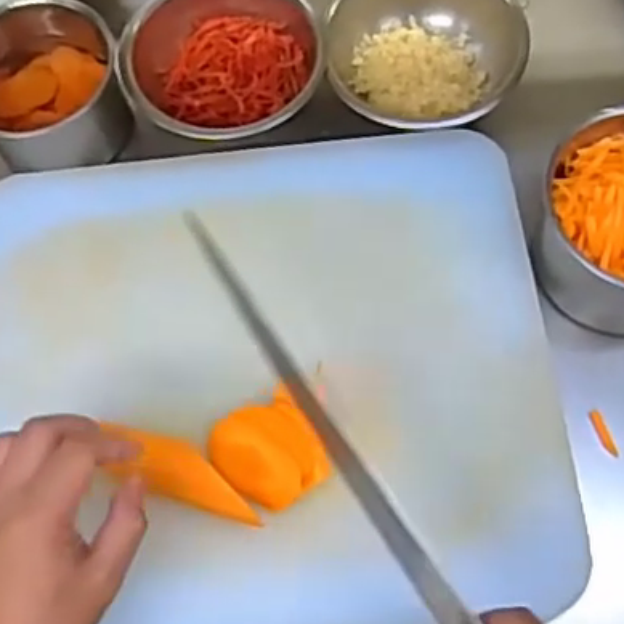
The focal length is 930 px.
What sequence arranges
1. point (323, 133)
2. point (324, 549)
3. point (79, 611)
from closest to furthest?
point (79, 611) → point (324, 549) → point (323, 133)

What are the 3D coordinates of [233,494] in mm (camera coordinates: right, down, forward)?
(-48, 111, 584)

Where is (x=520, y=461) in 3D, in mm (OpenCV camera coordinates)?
(134, 95, 602)

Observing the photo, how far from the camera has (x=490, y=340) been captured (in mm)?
616

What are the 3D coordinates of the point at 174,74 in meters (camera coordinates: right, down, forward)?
(-0.110, -0.189, 0.734)

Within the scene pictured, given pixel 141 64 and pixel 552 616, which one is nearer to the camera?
pixel 552 616

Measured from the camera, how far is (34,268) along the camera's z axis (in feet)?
2.139

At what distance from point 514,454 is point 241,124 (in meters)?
0.309

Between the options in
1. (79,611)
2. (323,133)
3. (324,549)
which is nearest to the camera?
(79,611)

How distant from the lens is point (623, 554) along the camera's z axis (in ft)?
1.954

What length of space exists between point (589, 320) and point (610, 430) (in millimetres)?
82

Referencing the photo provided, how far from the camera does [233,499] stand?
583 mm

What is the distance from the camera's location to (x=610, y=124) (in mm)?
644

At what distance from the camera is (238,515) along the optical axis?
58.2 cm

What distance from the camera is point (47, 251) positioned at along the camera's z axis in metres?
0.653

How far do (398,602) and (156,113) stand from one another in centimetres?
37.9

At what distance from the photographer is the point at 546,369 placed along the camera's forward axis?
0.616 m

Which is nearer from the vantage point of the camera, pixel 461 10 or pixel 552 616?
pixel 552 616

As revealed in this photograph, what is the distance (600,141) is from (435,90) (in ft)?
0.458

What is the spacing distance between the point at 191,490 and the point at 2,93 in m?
0.342

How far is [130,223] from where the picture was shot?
66.0cm

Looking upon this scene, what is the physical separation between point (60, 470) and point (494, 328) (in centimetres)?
29.0

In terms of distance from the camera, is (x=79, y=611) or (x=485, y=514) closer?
(x=79, y=611)
